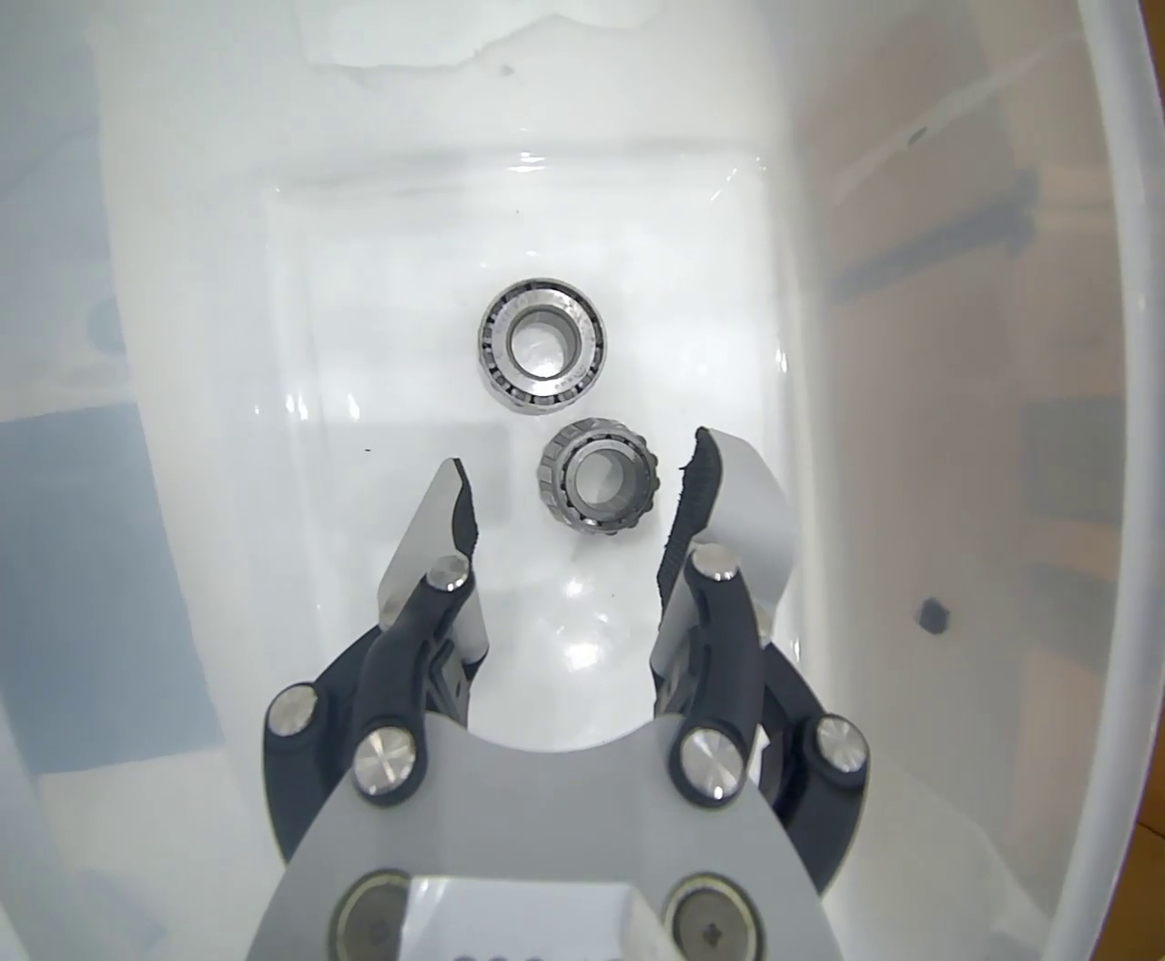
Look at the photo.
Q: What's the grasp width for the smaller steel roller bearing at (597, 476)? Answer in a sentence.
A: A grasp on the smaller steel roller bearing at (597, 476) requires a jaw opening of about 0.038 m.
Q: Measure the larger steel tapered roller bearing at (541, 343) to the smaller steel roller bearing at (597, 476), straight line. Answer in a sentence.
A: The direct distance between the larger steel tapered roller bearing at (541, 343) and the smaller steel roller bearing at (597, 476) works out to 0.047 m.
Q: For this image, determine the depth of the smaller steel roller bearing at (597, 476). Answer in a sentence.
A: The camera is separated from the smaller steel roller bearing at (597, 476) by 0.145 m.
